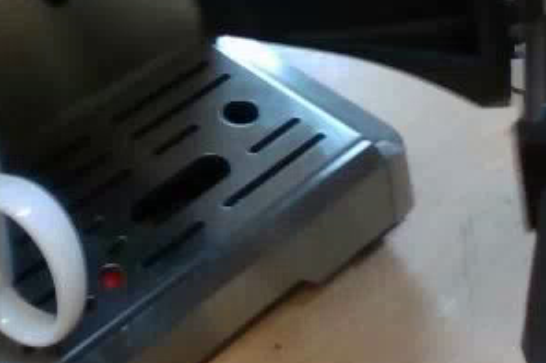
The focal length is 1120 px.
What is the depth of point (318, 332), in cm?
50.4
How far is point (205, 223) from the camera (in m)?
0.482
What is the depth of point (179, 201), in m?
0.494
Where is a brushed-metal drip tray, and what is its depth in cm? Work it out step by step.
Pixel: (218, 183)
Endpoints: (60, 134), (217, 348)
Size in the image = √((217 − 60)² + (348 − 134)²) = 265 px
True size ≈ 12.4 cm
Distance = focal length × true size / size in the image = 1120 × 12.4 / 265 = 52.4 cm
